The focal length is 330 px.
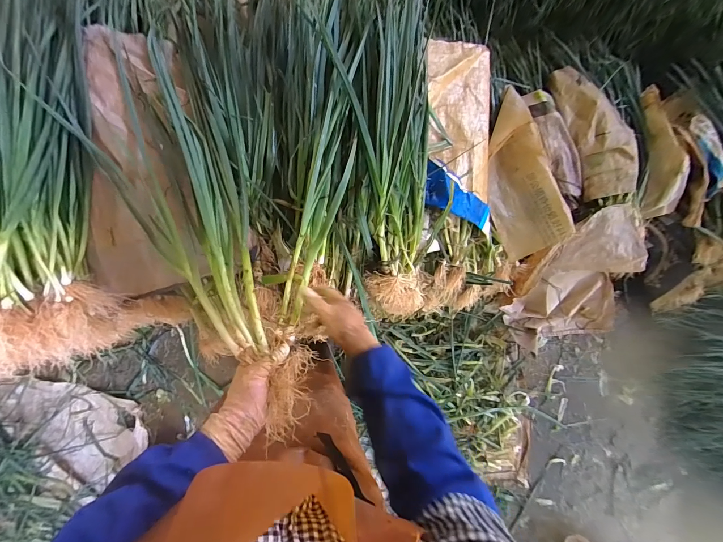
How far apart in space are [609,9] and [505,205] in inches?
32.63

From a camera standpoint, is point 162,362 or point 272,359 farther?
point 162,362

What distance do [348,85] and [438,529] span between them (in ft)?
2.32

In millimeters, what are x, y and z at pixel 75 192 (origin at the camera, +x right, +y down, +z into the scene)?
(-592, -162, 676)

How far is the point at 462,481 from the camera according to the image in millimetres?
381

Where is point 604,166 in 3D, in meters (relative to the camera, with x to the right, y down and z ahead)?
(0.729, -0.313, 1.002)

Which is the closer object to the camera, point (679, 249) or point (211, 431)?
point (211, 431)

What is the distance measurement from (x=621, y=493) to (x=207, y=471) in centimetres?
215.4

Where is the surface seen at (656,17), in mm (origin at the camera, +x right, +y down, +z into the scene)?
(981, -843, 1113)

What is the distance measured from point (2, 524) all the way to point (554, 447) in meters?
2.17

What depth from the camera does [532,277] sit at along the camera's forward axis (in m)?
0.98

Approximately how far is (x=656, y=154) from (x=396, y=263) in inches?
40.02

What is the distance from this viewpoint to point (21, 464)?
115.3 centimetres

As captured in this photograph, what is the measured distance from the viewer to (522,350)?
127.4 centimetres

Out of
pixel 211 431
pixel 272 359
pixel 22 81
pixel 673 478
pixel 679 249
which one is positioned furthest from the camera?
pixel 673 478

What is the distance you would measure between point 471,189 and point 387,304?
0.34 metres

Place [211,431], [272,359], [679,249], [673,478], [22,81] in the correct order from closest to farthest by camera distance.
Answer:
[211,431]
[272,359]
[22,81]
[679,249]
[673,478]

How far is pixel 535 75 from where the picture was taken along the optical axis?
3.467ft

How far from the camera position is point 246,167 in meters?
0.67

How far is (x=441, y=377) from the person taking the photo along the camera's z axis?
127.5 cm

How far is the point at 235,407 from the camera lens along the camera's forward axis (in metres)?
0.42

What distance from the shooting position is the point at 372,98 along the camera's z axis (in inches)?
26.95

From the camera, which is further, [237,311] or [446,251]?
[446,251]
